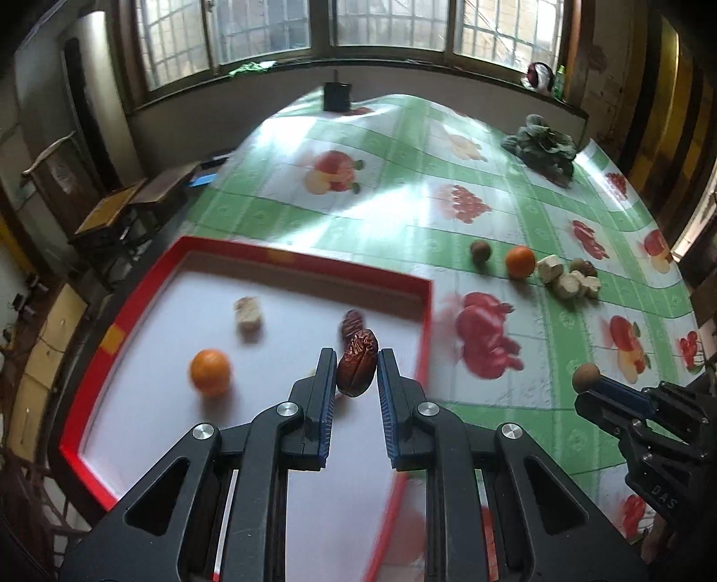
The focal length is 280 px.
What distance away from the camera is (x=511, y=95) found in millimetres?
912

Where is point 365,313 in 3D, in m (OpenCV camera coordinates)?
(0.009, 0.017, 0.232)

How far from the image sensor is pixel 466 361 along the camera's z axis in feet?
0.678

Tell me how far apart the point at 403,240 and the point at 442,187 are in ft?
0.455

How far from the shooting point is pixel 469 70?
0.907 metres

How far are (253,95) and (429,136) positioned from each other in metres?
1.180

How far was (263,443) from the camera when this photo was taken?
64mm

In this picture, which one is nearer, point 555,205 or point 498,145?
point 555,205

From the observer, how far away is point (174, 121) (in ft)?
3.808

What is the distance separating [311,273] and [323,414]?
0.598 ft

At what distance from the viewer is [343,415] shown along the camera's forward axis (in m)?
0.176

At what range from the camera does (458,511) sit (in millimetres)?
42

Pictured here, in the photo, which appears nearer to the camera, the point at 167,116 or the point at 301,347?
the point at 301,347

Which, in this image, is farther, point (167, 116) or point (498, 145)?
point (167, 116)

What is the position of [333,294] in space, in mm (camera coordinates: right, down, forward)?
(-19, 2, 243)

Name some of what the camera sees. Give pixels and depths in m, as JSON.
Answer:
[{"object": "wrinkled red date", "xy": [357, 367], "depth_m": 0.113}, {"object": "red-rimmed white tray", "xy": [313, 261], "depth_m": 0.240}]

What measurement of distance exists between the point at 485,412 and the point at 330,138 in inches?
16.20

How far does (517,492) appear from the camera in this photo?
44mm
